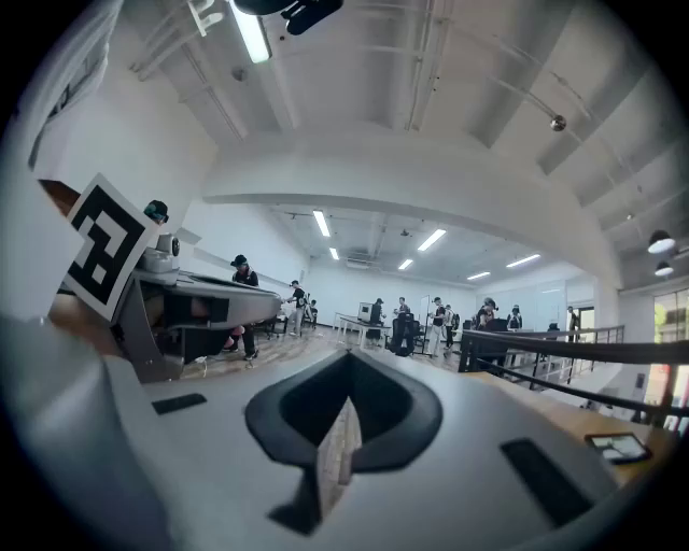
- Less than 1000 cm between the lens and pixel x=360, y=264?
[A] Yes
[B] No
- [A] Yes
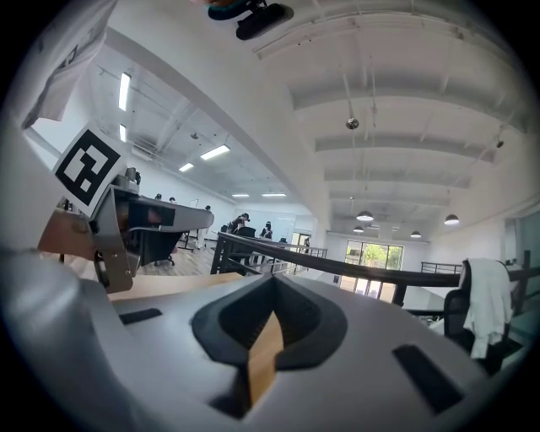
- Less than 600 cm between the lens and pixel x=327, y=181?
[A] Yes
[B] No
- [A] Yes
